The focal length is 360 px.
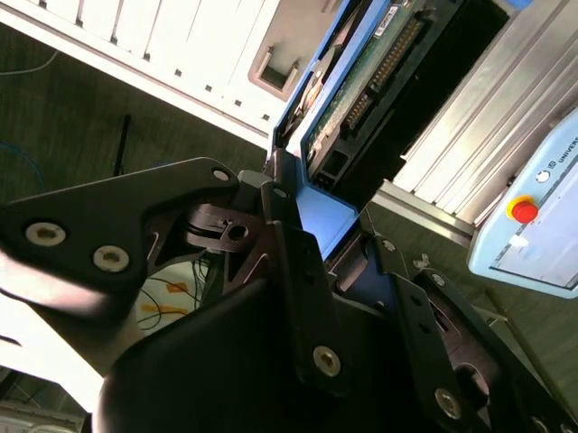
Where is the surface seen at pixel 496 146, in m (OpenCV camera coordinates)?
(0.284, -0.092, 0.483)

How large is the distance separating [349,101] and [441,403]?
0.099 metres

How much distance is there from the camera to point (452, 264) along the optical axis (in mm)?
1620

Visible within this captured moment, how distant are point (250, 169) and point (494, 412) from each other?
132.4 cm

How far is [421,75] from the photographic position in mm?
112

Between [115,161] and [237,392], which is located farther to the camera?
[115,161]

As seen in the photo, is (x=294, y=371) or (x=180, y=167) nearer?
(x=294, y=371)

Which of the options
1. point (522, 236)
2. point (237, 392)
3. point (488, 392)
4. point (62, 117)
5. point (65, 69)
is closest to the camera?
point (237, 392)

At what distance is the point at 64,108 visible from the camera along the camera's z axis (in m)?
1.265

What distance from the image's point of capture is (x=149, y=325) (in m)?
1.610

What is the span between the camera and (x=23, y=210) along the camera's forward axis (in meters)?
0.067

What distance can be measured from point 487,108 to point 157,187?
0.483 metres

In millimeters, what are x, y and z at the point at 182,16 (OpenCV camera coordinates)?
(-120, -226, 404)

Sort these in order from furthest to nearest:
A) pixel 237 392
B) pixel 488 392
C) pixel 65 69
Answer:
1. pixel 65 69
2. pixel 488 392
3. pixel 237 392

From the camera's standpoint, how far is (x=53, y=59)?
117.8 cm

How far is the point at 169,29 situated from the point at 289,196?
15.13 inches

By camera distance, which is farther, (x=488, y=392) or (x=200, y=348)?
(x=488, y=392)

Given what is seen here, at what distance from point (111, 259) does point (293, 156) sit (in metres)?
0.103

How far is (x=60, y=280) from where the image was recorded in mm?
61

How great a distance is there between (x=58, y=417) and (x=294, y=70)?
3.160 ft

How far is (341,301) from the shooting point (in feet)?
0.304

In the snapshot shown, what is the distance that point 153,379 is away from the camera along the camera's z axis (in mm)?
55

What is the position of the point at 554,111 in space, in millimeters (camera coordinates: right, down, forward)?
(344, -133, 457)
